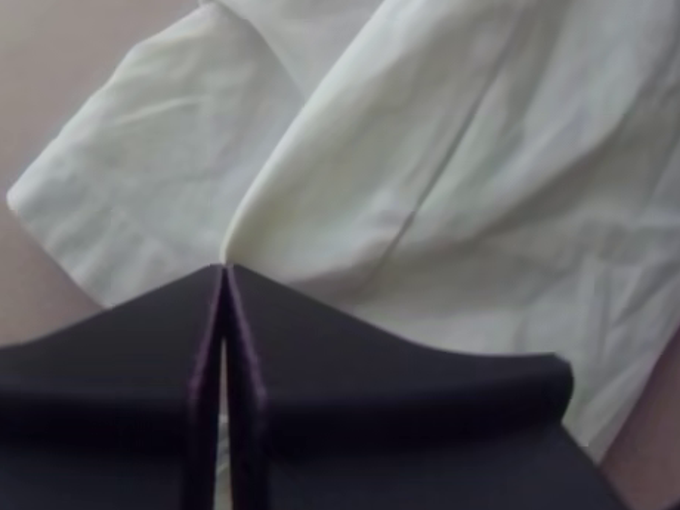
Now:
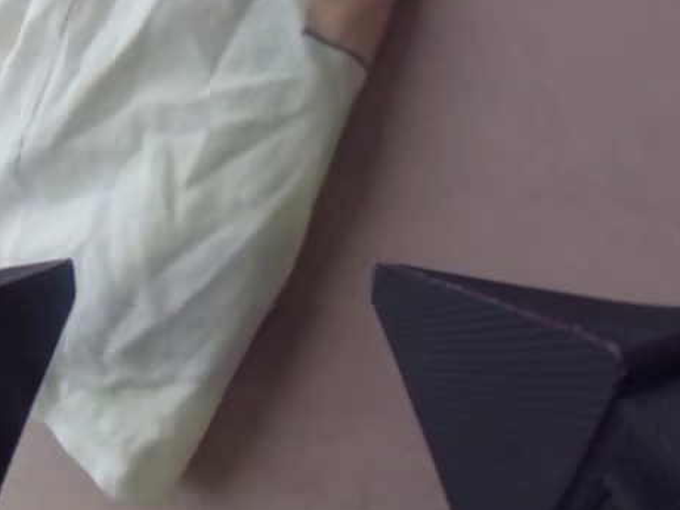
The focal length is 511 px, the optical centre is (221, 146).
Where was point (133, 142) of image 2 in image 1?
[573, 262]
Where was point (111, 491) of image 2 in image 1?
out of view
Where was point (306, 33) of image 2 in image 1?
out of view
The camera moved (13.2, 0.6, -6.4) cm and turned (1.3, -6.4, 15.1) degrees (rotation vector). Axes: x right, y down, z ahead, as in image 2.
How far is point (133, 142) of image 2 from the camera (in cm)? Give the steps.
Same point in image 1: (573, 262)
Lens distortion: too large to triangulate
Depth ~ 15.9 cm
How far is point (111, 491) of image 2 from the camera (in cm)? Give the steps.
Same point in image 1: out of view, so can't triangulate
Depth ~ 13.8 cm
